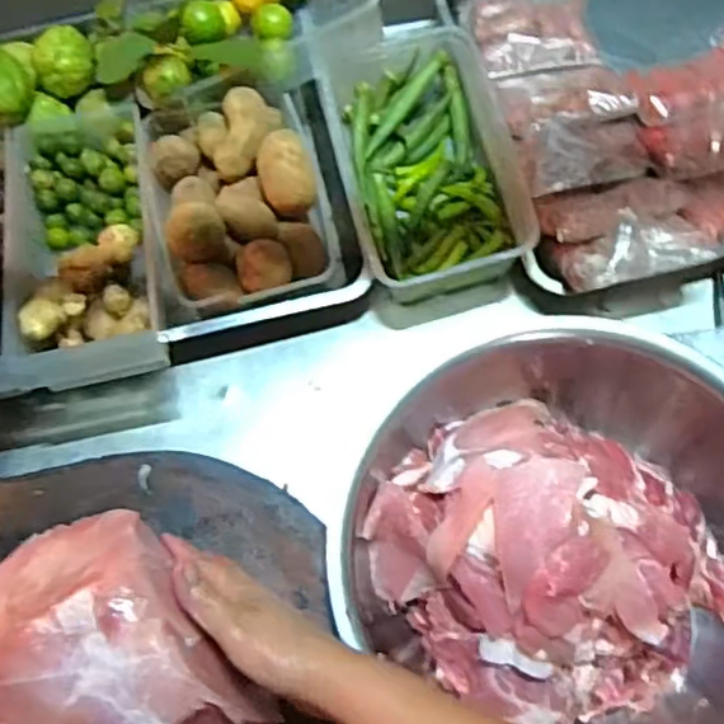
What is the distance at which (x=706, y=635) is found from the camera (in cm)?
66.6

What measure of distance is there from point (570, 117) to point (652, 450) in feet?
1.07

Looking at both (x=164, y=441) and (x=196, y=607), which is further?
(x=164, y=441)

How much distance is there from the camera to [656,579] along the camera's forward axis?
2.031ft

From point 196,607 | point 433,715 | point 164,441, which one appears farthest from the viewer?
point 164,441

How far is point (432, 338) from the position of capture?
775 millimetres

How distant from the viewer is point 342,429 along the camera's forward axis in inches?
29.86

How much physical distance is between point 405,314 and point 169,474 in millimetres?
292

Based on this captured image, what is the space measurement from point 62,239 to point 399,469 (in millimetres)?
402

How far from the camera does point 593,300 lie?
0.79 meters

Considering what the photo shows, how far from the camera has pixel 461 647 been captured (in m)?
0.62

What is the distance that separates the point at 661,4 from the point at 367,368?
523 millimetres

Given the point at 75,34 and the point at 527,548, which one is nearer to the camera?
the point at 527,548

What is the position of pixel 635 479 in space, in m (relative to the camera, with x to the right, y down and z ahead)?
(0.225, 0.097, 0.645)

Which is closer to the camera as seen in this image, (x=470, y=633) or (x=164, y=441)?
(x=470, y=633)

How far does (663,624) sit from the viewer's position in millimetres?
620

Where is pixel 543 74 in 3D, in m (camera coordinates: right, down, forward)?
(0.186, -0.295, 0.831)

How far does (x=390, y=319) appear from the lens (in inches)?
31.47

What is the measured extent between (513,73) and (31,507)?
62.7 cm

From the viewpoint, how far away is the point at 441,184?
0.79 meters

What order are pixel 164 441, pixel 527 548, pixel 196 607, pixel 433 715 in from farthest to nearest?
pixel 164 441, pixel 527 548, pixel 196 607, pixel 433 715

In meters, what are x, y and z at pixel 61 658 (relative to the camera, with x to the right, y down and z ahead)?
(-0.176, 0.173, 0.449)

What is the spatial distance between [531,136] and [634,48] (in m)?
0.21
